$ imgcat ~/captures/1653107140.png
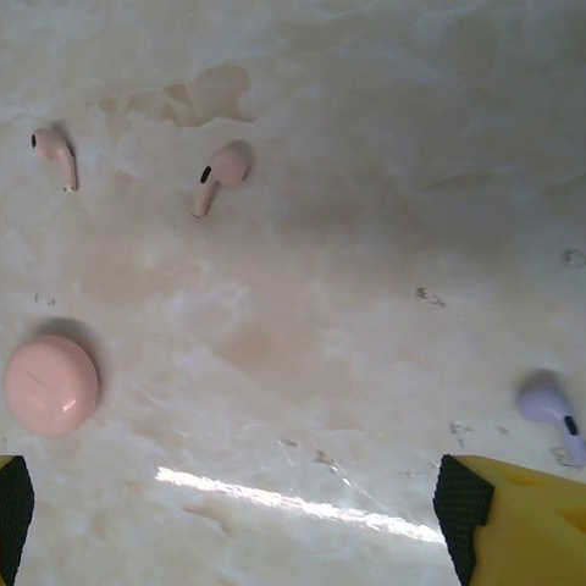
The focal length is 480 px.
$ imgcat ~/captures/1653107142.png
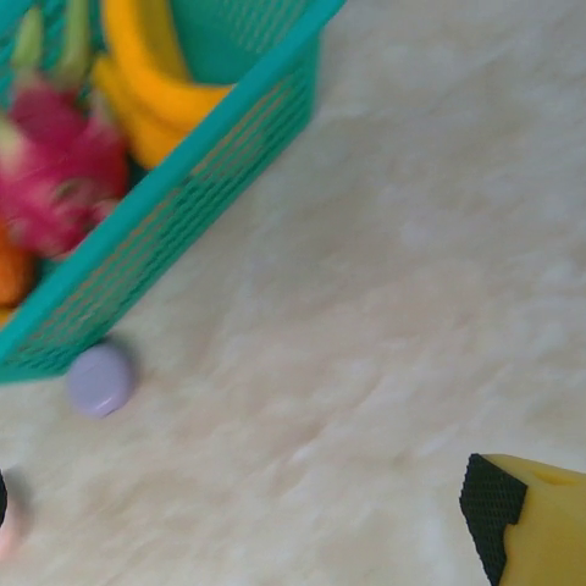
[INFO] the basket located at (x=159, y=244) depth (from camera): 31.1 cm
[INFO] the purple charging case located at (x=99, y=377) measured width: 4.8 cm
